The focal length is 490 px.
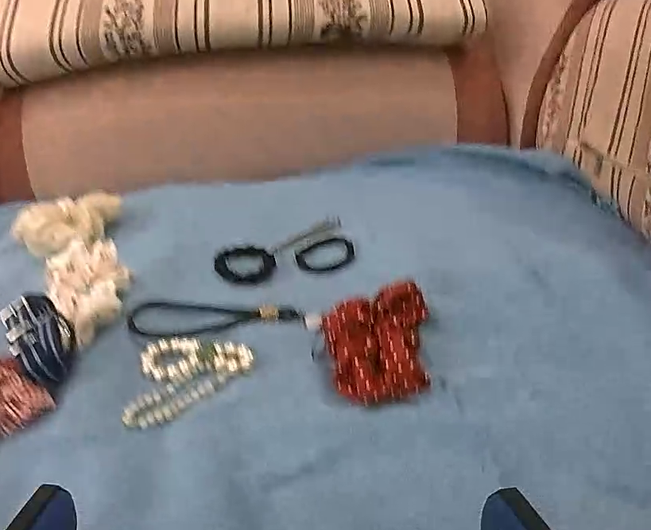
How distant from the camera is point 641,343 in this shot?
33.6cm

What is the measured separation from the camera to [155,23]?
20.98 inches

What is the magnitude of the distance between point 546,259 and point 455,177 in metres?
0.207

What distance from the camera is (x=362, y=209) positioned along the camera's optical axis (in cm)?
52.8

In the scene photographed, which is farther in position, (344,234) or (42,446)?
(344,234)

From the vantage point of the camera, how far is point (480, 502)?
227mm

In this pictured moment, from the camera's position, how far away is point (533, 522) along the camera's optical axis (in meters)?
0.082

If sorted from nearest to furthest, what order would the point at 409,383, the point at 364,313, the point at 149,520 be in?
the point at 149,520, the point at 409,383, the point at 364,313

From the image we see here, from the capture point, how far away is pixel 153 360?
0.319m

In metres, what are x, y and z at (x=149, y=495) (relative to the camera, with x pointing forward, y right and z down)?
(0.229, -0.095, 0.122)

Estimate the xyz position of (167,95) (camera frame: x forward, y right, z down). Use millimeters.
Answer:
(604, -204, -233)

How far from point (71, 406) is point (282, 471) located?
0.495 feet

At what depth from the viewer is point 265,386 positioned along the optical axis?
0.305 metres

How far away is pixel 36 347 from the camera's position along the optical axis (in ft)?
0.887

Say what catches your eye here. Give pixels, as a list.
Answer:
- dark cord (201, 317)
- dark blue bangle (42, 337)

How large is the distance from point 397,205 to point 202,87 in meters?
0.302

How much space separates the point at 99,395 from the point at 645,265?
0.521 meters

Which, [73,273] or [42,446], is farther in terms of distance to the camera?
[73,273]
